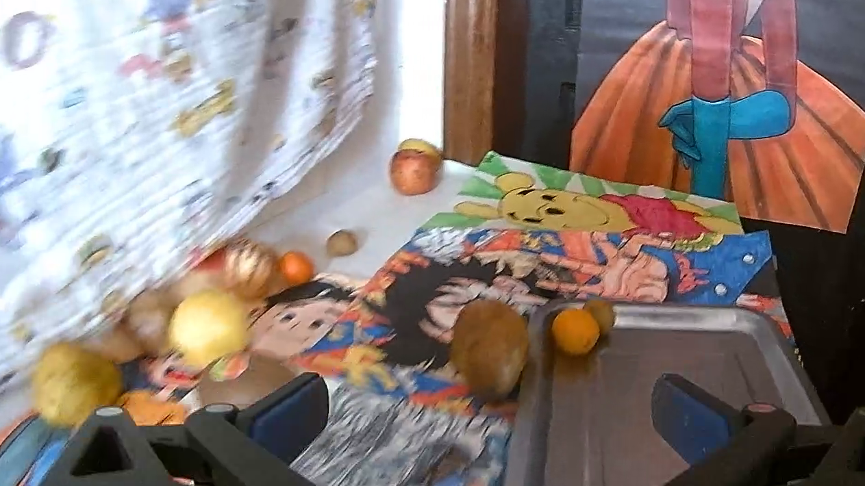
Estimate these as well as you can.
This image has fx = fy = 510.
Taking max over x of the image's centre point and the yellow fruit at pixel 209,328, which would be picked, the object or the centre? The centre
Is the poster at pixel 724,18 closer to the left or right edge of the photo? Right
Starting at the camera, which would the arm touch after the longer straight move, the poster at pixel 724,18 or the yellow fruit at pixel 209,328? The poster
If this were one lens of a stereo pair, which would show the smaller disparity between left and right images: the yellow fruit at pixel 209,328 or the apple at pixel 412,171? The apple
